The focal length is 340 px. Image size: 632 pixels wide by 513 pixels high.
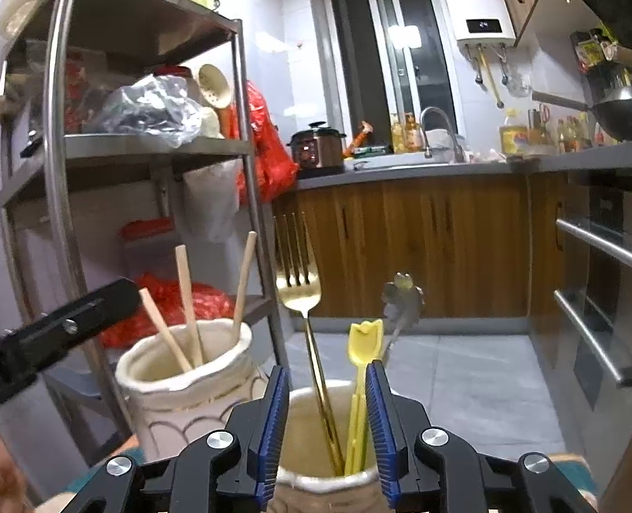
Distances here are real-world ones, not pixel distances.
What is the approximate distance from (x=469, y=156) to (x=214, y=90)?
4.259ft

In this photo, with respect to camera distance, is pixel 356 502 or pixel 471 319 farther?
pixel 471 319

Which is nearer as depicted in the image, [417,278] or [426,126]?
[417,278]

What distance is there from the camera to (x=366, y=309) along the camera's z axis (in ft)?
5.30

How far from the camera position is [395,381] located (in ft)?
3.98

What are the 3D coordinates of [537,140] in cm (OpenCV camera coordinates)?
(112.8, -63.5, 141.9)

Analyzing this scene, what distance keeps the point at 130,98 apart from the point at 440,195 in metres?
1.22

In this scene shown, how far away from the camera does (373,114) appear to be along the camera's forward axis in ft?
6.72

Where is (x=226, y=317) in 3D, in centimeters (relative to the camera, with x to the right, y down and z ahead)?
(-19.6, 13.1, 72.1)

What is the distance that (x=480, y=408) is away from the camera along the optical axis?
0.96 metres

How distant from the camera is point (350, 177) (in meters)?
1.49

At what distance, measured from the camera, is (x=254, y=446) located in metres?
0.07

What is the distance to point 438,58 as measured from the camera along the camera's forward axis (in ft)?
5.94

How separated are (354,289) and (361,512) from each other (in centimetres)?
151.4

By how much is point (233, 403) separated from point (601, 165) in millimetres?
721

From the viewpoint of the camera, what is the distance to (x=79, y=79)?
1.687 feet

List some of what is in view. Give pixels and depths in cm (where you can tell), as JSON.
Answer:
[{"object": "silver utensil", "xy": [403, 302], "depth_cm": 17.0}, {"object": "gold fork", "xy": [298, 280], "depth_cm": 20.3}, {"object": "steel rack", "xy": [69, 158], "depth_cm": 39.8}, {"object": "yellow utensil", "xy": [362, 368]}]

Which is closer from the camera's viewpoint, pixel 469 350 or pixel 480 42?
pixel 469 350
